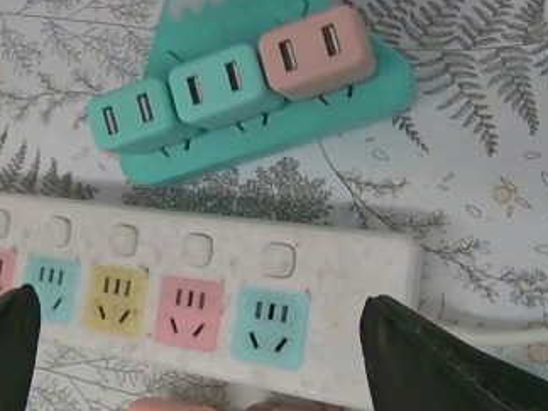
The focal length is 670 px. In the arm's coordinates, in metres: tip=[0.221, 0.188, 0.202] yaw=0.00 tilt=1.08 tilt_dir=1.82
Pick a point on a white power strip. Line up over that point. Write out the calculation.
White power strip: at (339, 263)
Going straight down, the gripper lands at: (366, 319)
Gap right in the picture: about -0.005 m
Gap up in the picture: about 0.024 m
Picture right, in the arm's axes = (cos(yaw), sin(yaw)) = (cos(0.00), sin(0.00)) = (1.000, 0.000)
Picture up, in the arm's axes = (-sin(yaw), cos(yaw)) = (0.000, 1.000)
Move = gap right * picture right + gap up * picture up = -0.005 * (1.000, 0.000) + 0.024 * (0.000, 1.000) = (-0.005, 0.024) m
New position = tip + move = (0.221, 0.188) + (-0.005, 0.024) = (0.216, 0.212) m
Length of the move = sqrt((-0.005)^2 + 0.024^2) = 0.025 m
Already lined up (within 0.02 m)? 0.025 >= 0.02, so no
